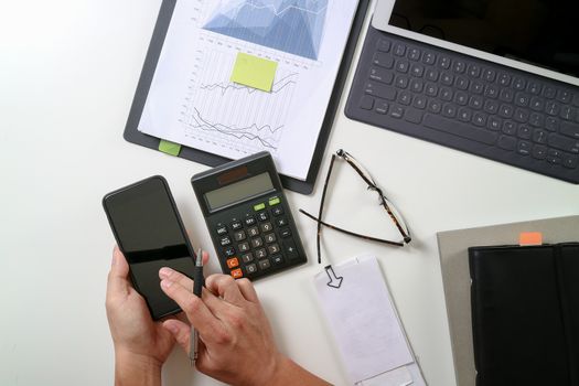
Quick check: how far is the keyboard key near <460, 129> from the black eyeglasses near <371, 188> (centimetres)? Roughly is fine. Format: JSON
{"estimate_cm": 12}
what depth is the yellow sticky note near <254, 72> at
[centimetres] Roughly is fine. Format: JSON
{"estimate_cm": 90}
how far apart the surface at <175, 240> and the yellow sticky note near <254, 72>
[centimetres] Roughly is fine. Format: JSON
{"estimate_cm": 21}
